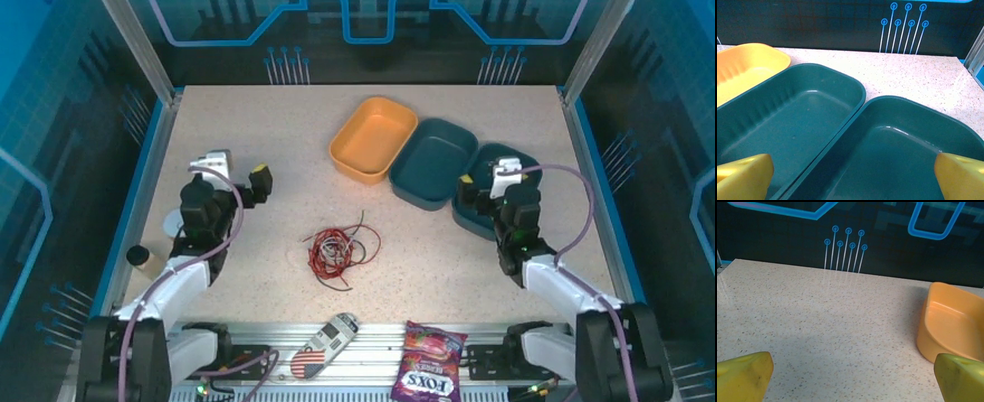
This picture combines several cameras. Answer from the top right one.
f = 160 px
<question>Say whether the arm needs to shift left or right to align with the green tray @ (901,154).</question>
<answer>Confirmed: right.</answer>
<question>Checking: how far is the green tray @ (901,154) from my camera right now?</question>
<answer>Around 25 cm.</answer>
